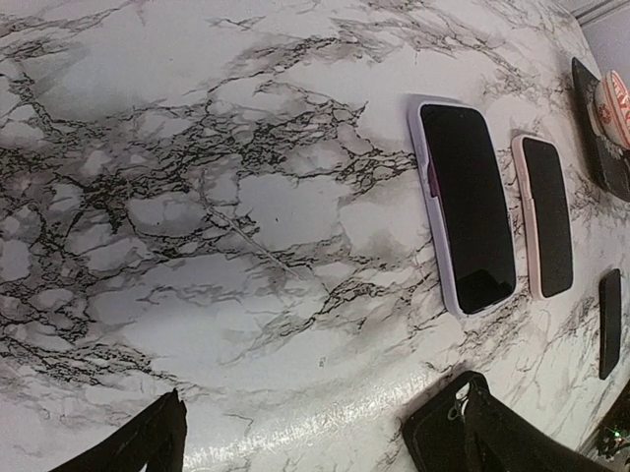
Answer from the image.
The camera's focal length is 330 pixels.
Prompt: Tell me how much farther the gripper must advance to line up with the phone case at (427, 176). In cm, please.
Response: 14.3 centimeters

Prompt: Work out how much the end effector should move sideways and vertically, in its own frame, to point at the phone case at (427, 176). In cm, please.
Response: right by 6.8 centimeters and up by 4.0 centimeters

